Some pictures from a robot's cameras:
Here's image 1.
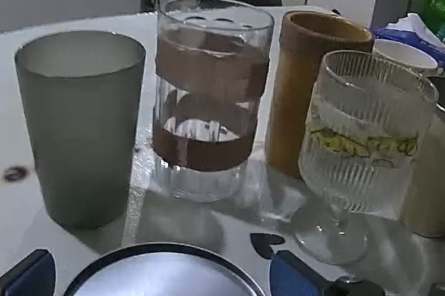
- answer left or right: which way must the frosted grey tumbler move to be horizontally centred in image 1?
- Right.
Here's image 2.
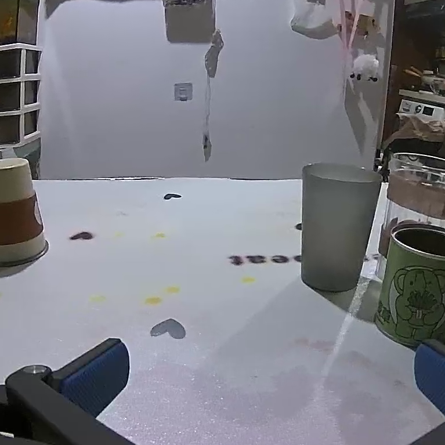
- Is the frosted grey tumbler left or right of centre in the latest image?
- Right.
